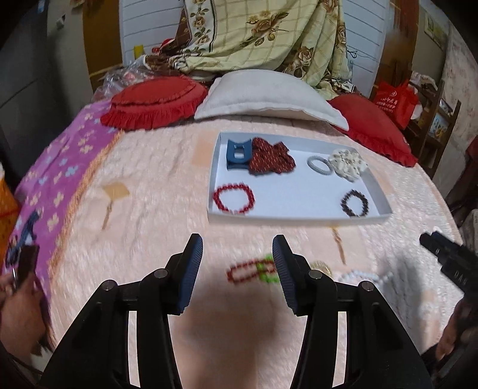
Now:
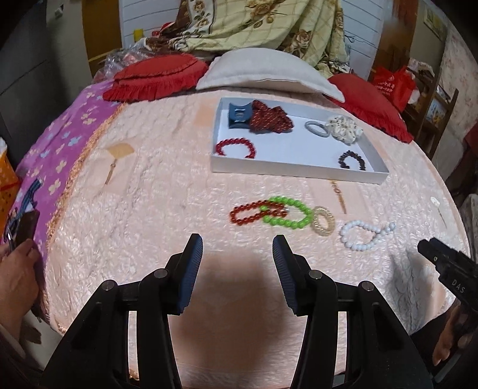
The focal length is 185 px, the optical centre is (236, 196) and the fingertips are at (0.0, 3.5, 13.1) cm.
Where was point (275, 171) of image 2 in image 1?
[275, 223]
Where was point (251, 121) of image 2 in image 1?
[250, 162]
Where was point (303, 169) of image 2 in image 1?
[303, 221]
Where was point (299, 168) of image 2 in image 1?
[299, 221]
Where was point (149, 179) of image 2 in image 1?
[145, 230]
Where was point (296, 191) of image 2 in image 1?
[295, 245]
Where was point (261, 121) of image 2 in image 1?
[262, 164]
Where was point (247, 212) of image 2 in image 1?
[244, 270]
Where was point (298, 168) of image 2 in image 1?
[298, 221]
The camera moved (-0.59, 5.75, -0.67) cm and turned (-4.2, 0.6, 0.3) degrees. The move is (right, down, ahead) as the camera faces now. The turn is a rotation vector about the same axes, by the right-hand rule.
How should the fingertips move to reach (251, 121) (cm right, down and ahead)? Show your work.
In image 1: (250, 162)
Lens distortion: too large to triangulate
Depth ≈ 31.7 cm
Right of the camera ≈ 2.6 cm
Down from the camera ≈ -13.7 cm
Offset = (right, down, depth) − fingertips = (2.6, -13.7, 31.7) − (0.0, 3.5, 13.1) = (2.6, -17.2, 18.6) cm
Is that point where the fingertips would close? no
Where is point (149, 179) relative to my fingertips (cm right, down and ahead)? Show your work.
In image 1: (145, 230)
Lens distortion: too large to triangulate
Depth ≈ 25.4 cm
Right of the camera ≈ -13.1 cm
Down from the camera ≈ -2.5 cm
Offset = (right, down, depth) − fingertips = (-13.1, -2.5, 25.4) − (0.0, 3.5, 13.1) = (-13.1, -6.0, 12.3) cm
Is that point where the fingertips would close? no
